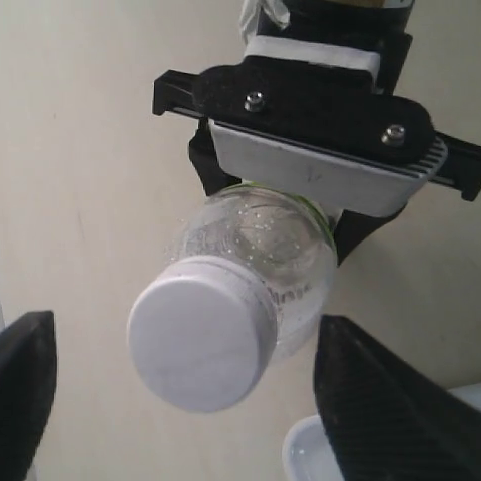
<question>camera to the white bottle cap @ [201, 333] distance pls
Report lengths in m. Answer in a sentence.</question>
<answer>The white bottle cap @ [201, 333] lies at roughly 0.131 m from the camera.</answer>
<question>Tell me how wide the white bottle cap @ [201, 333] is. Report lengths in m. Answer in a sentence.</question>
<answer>The estimated width of the white bottle cap @ [201, 333] is 0.039 m.</answer>
